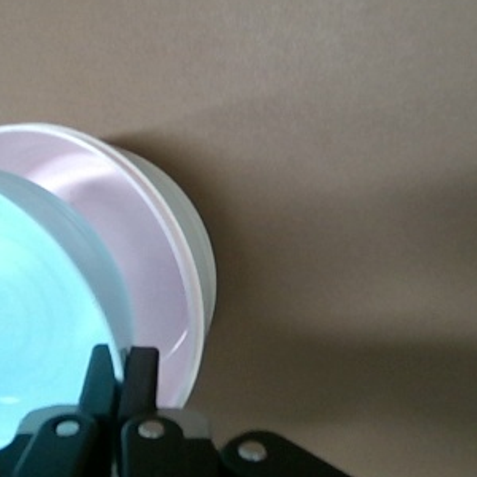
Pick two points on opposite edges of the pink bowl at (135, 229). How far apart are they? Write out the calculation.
Physical span ≈ 10.4 cm
Opposite edges: (19, 125), (206, 335)
Apparent span = √((206 − 19)² + (335 − 125)²) = 281 px
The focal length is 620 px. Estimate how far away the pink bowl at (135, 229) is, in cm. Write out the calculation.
Distance = focal length × physical span / apparent span = 620 × 10.4 / 281 = 22.9 cm
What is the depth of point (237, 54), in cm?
22.3
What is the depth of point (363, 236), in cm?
21.0
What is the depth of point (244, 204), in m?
0.226
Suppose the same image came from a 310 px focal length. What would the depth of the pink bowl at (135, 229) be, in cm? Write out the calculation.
Distance = focal length × physical span / apparent span = 310 × 10.4 / 281 = 11.5 cm
